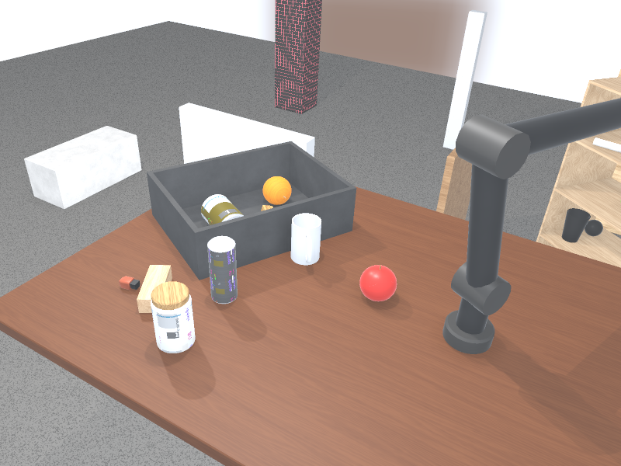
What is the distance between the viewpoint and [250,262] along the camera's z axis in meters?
1.195

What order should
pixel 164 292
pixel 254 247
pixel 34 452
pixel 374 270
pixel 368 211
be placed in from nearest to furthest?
pixel 164 292 → pixel 374 270 → pixel 254 247 → pixel 368 211 → pixel 34 452

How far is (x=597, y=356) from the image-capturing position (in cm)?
100.3

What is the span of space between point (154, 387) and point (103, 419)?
1.107 meters

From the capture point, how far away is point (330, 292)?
1126 mm

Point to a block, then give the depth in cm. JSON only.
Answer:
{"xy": [150, 283], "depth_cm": 107.3}

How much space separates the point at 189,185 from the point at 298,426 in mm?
717

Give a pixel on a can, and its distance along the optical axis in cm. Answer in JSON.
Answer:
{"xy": [223, 269], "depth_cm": 102.9}

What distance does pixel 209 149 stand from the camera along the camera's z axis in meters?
2.696

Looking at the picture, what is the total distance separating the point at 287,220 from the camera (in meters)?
1.193

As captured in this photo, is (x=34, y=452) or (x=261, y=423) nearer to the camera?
(x=261, y=423)

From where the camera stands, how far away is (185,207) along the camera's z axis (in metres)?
1.378

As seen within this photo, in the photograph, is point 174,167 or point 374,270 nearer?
point 374,270

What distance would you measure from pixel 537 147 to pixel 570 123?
0.310 feet

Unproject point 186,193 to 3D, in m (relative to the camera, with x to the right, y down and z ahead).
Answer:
(-0.312, -0.099, 1.359)

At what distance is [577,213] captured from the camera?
2.118 metres

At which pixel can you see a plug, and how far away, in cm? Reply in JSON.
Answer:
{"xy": [129, 283], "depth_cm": 109.4}

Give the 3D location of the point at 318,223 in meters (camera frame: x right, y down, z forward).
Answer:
(0.018, -0.021, 1.193)

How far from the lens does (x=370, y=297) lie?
1.083m

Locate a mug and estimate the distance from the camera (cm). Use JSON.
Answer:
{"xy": [306, 238], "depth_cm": 116.2}

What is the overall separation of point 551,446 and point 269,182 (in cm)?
85.1
